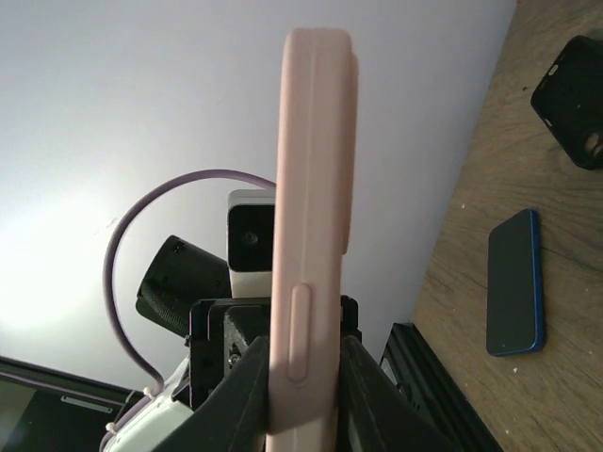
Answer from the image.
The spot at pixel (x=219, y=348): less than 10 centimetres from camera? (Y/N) N
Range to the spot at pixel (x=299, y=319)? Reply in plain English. 7.3 centimetres.
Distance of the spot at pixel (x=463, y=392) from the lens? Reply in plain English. 41.7 centimetres from the camera.
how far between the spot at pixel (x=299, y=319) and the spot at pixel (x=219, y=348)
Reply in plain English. About 15.1 centimetres, straight-line.
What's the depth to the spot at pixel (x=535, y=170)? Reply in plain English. Estimated at 39.4 centimetres.
